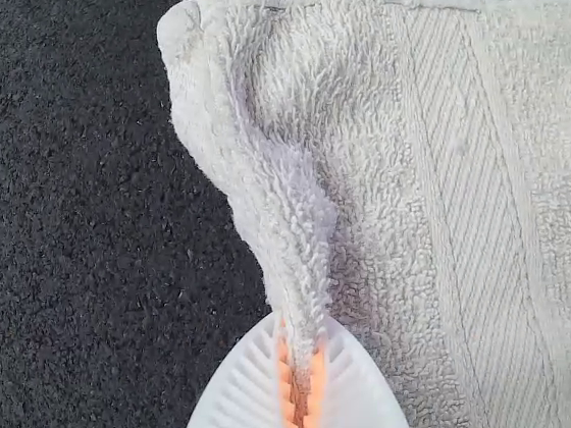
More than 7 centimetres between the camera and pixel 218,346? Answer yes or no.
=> Yes
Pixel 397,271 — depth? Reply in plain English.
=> Pixel 397,271 sits about 11.8 centimetres away.
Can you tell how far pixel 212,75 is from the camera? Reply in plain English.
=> 12.2 centimetres.
